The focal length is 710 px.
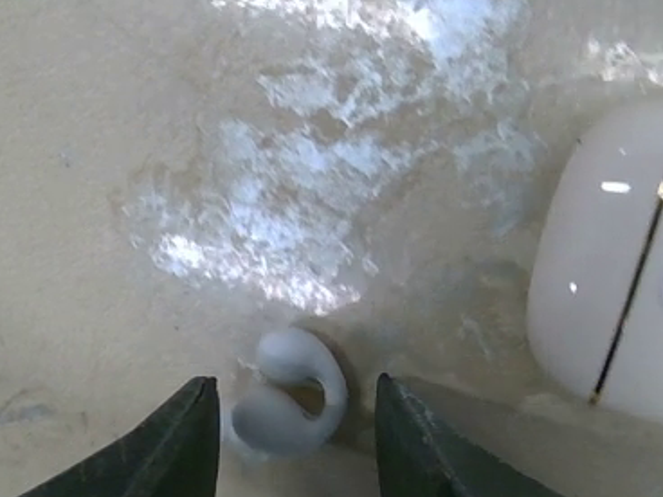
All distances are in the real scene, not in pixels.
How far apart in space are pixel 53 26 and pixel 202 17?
0.135 ft

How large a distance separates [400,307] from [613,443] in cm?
4.9

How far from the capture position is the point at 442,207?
143 millimetres

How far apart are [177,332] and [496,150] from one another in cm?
8.4

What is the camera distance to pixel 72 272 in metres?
0.177

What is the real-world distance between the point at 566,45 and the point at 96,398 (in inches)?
5.35

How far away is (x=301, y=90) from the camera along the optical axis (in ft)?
0.493

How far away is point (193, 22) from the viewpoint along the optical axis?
0.157 m

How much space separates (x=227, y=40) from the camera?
15.5 cm

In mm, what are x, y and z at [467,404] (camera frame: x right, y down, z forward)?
(28, 32, 145)

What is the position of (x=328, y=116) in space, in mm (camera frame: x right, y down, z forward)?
(-1, -27, 149)

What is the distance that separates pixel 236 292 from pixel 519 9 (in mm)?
82

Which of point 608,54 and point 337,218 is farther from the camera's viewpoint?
point 337,218

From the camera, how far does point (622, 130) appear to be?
0.112 metres

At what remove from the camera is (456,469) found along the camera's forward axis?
0.300 feet

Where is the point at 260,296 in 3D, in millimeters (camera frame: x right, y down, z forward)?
(-16, 11, 159)

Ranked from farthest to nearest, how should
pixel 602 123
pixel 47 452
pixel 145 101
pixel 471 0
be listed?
pixel 47 452
pixel 145 101
pixel 471 0
pixel 602 123

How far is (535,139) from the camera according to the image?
0.444ft

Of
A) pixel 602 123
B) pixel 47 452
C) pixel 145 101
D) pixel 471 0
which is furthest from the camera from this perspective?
pixel 47 452

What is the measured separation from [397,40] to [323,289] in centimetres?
5.2

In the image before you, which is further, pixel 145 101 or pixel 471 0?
pixel 145 101

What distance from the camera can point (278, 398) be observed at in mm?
155

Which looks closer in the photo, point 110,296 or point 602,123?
point 602,123
